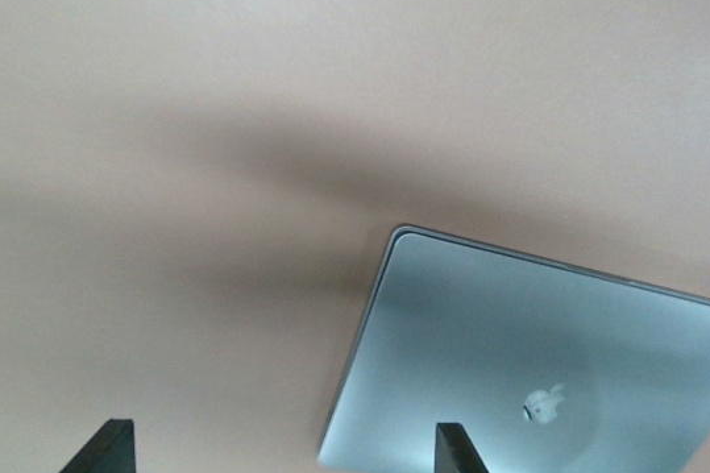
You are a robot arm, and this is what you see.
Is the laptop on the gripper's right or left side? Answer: right
